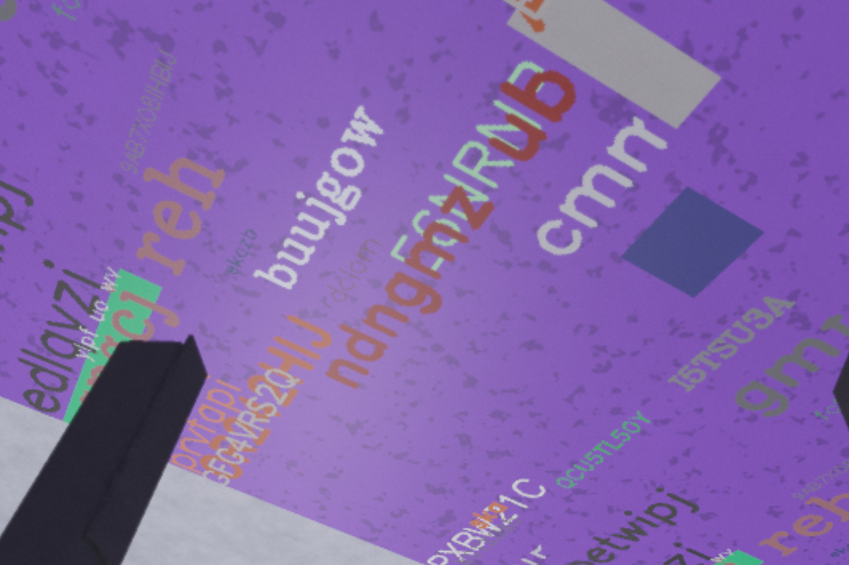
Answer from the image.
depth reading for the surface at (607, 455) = 19.9 cm
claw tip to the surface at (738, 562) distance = 15.8 cm
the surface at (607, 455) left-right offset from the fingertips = right by 2.7 cm
